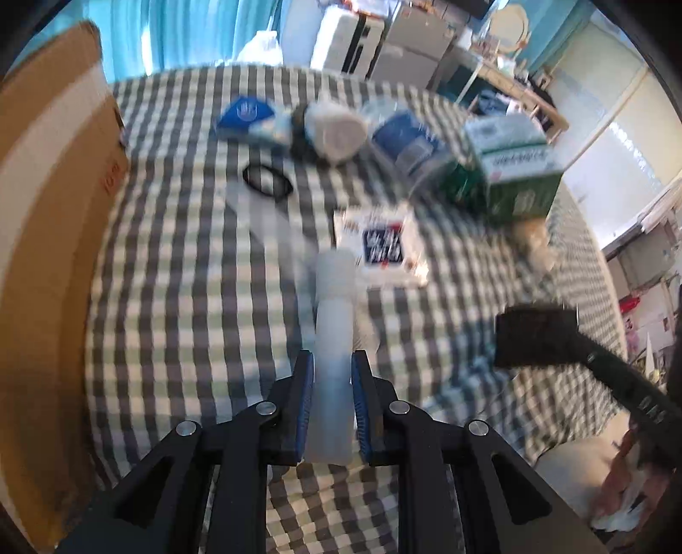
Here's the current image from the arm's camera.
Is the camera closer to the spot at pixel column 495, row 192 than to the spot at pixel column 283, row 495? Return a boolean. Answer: False
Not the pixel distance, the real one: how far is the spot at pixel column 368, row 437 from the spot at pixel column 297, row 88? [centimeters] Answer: 31
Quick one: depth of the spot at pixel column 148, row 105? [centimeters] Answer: 17
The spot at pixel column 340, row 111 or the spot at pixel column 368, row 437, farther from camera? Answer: spot at pixel column 340, row 111
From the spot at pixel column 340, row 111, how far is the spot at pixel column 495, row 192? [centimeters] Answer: 14
